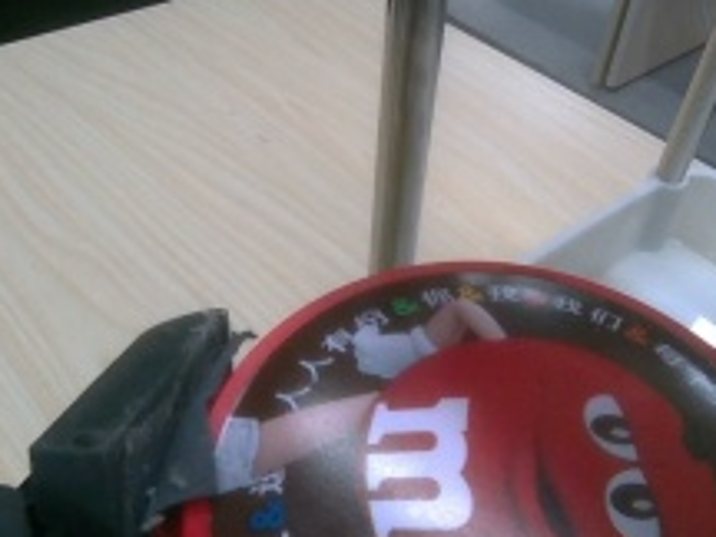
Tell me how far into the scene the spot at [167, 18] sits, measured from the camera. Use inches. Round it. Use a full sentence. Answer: Seen from the camera, the spot at [167, 18] lies at a depth of 21 inches.
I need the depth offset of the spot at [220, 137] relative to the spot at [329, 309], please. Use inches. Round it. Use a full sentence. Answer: The camera's distance to the spot at [220, 137] is greater than its distance to the spot at [329, 309] by 13 inches.
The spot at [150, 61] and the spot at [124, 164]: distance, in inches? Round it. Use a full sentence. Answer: The actual distance between the spot at [150, 61] and the spot at [124, 164] is close to 4 inches.
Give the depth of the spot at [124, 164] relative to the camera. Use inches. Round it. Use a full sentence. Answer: The image puts the spot at [124, 164] at a depth of 16 inches.
